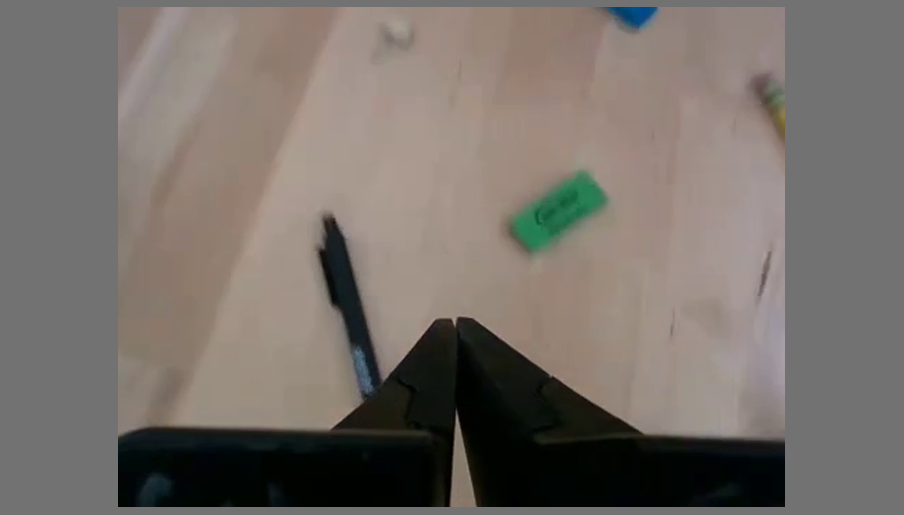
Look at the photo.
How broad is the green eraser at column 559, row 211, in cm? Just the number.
2.1

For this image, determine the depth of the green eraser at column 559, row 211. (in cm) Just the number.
21.8

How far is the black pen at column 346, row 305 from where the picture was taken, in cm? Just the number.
20.5

